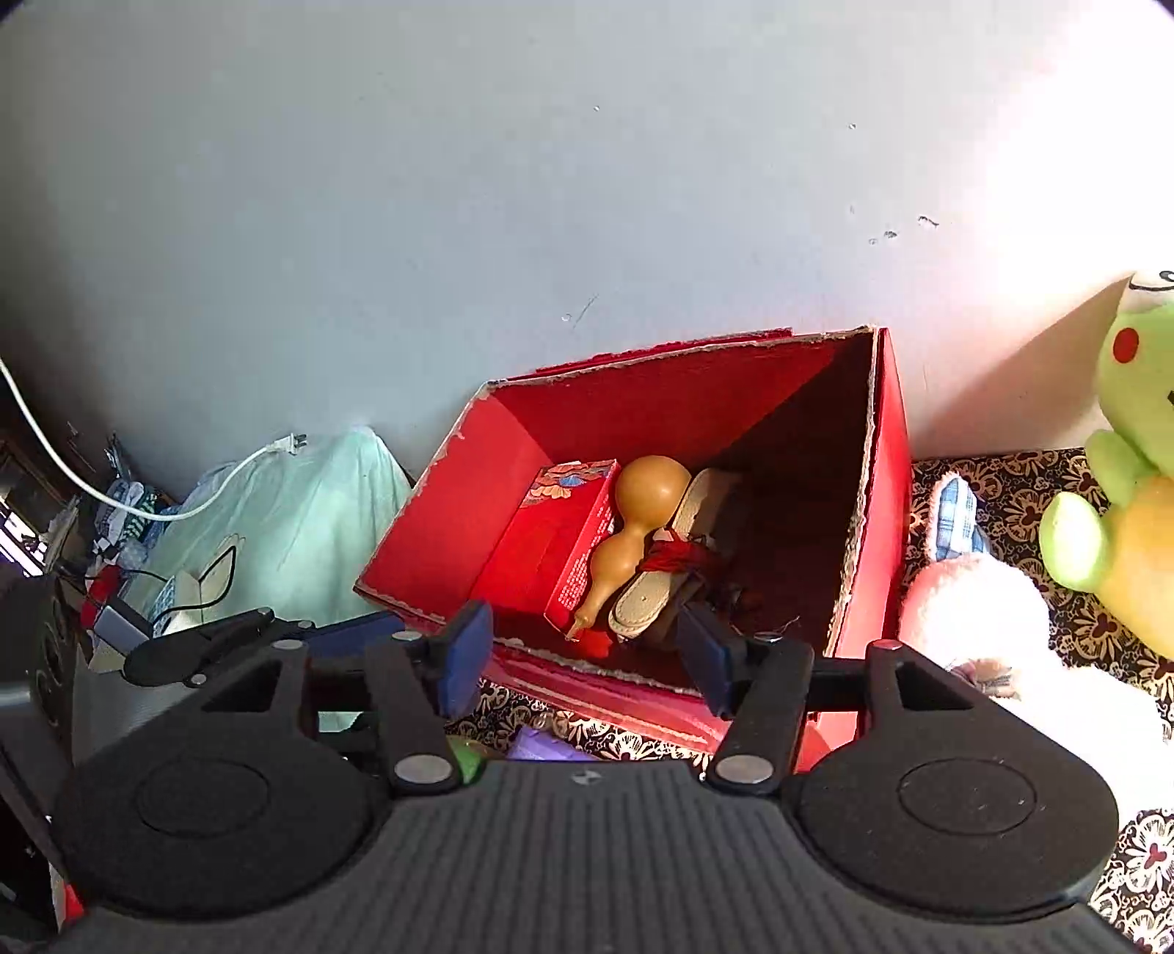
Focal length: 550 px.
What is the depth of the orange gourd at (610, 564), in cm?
31.9
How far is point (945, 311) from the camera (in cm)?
20.7
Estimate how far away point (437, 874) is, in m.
0.039
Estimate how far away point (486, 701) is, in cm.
35.7
